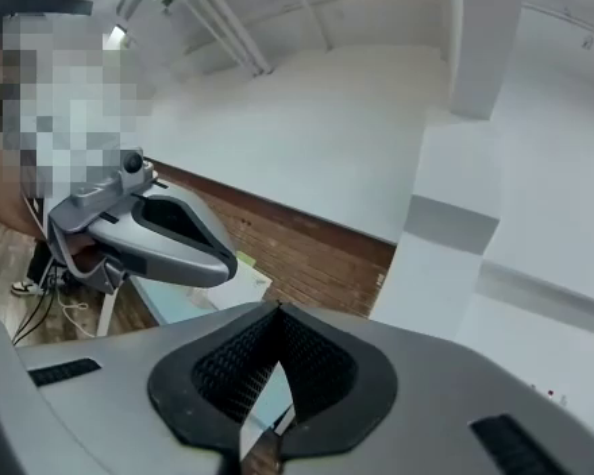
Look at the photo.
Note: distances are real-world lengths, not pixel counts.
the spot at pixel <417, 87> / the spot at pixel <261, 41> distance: 6.0 ft.
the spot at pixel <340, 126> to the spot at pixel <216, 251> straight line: 4.8 ft.
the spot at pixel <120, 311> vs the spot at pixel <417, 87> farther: The spot at pixel <120, 311>.
